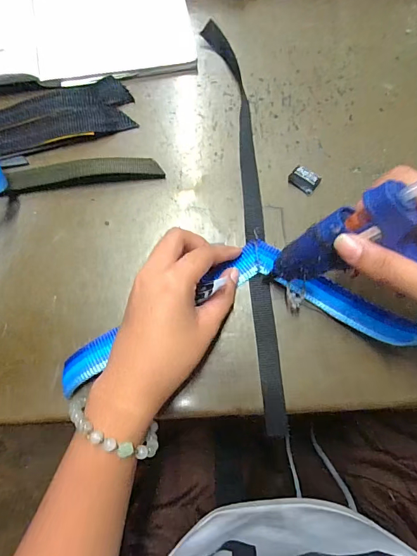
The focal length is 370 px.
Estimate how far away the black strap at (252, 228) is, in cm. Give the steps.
Edges: (216, 23), (284, 435)
Actual span ≈ 35.2 cm
Span in the image = √((284 − 216)² + (435 − 23)²) = 418 px
Distance from the camera = focal length × actual span ÷ span in the image = 370 × 35.2 ÷ 418 = 31.2 cm
